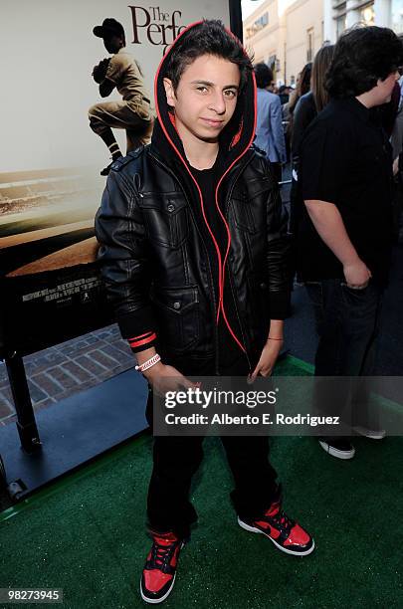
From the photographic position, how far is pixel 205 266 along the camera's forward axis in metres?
1.55

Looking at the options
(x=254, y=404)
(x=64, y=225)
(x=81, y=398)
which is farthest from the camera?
(x=81, y=398)

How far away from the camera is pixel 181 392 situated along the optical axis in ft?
5.68

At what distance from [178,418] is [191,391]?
12 cm

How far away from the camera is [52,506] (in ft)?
7.95

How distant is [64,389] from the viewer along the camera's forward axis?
3.52 m

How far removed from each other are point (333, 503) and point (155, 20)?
2597mm

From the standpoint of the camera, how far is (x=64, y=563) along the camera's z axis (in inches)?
82.8

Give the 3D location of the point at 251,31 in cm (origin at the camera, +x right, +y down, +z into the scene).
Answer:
(679, -3726, 6438)

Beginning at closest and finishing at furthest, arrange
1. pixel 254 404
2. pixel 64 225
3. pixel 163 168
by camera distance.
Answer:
pixel 163 168, pixel 254 404, pixel 64 225

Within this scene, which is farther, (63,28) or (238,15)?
(238,15)

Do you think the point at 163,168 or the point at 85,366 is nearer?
the point at 163,168

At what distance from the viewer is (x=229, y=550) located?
2.11 metres

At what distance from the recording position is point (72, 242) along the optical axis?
93.9 inches

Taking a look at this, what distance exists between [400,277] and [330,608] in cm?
364

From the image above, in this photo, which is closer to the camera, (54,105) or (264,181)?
(264,181)

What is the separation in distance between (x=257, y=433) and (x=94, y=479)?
1164mm

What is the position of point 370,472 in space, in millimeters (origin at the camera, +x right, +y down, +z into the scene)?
(897, 890, 2504)

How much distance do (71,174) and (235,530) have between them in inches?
73.7

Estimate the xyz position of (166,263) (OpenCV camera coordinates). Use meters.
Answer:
(-0.11, -0.13, 1.53)

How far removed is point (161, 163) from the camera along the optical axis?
150 centimetres

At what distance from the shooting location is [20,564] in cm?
211

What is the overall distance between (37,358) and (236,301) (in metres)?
2.85
